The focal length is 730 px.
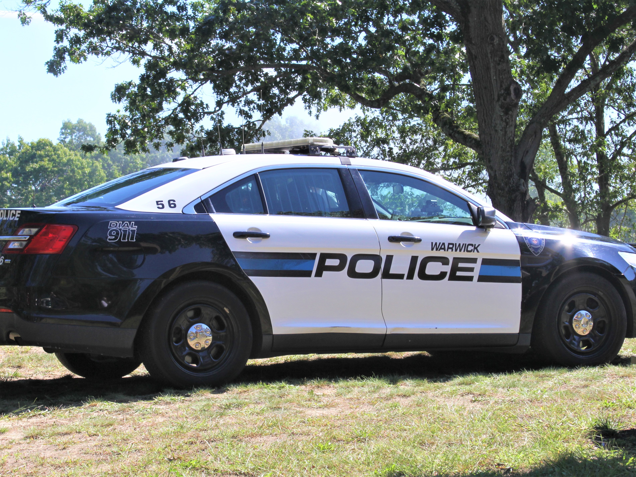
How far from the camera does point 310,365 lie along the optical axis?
6238 millimetres

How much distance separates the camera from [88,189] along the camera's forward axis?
5.40m

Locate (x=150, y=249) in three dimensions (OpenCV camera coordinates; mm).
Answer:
(-1059, 68, 4595)

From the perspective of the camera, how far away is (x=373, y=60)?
1630 cm

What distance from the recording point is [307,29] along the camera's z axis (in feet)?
53.2

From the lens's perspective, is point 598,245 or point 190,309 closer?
point 190,309

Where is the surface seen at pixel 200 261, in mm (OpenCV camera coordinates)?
(-757, 148, 4693)

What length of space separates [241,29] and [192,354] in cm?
1249

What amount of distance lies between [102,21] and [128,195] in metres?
12.8

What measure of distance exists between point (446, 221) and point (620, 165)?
814 inches

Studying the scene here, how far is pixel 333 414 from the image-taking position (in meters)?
4.02

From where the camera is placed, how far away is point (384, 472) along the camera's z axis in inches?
116

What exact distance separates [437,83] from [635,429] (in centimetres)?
1630

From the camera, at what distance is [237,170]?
511 cm

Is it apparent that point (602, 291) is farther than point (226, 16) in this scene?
No

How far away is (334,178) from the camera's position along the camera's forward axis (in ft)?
17.9

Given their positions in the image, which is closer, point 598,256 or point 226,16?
point 598,256

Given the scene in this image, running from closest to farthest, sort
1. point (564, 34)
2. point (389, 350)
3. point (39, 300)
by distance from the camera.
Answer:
point (39, 300) < point (389, 350) < point (564, 34)

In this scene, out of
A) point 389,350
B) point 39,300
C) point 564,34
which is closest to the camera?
point 39,300

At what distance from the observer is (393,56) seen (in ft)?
54.9

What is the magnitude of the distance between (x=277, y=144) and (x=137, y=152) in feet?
40.7

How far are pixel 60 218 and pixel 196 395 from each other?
4.50 feet

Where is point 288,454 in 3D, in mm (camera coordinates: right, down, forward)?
(-130, 947, 3190)
